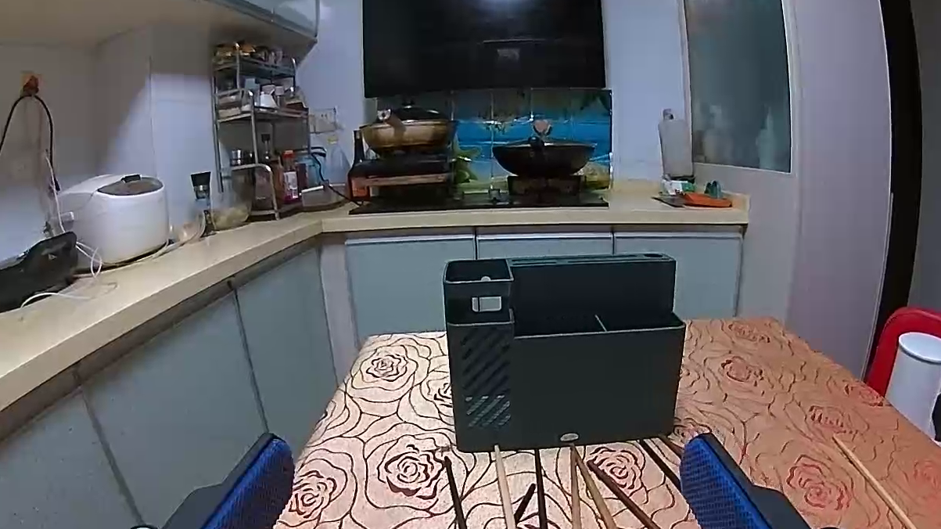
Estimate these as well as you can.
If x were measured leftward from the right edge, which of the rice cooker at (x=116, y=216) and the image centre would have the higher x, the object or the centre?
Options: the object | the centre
the object
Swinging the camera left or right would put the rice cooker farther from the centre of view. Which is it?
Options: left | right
right
